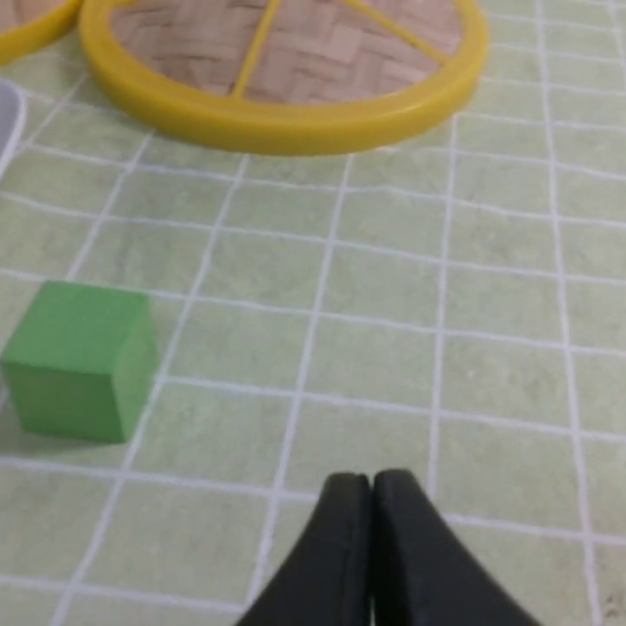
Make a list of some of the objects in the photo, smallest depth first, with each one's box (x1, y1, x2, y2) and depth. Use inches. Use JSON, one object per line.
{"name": "green cube", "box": [0, 282, 157, 443], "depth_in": 9.2}
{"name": "yellow woven basket", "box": [79, 0, 489, 155], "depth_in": 15.1}

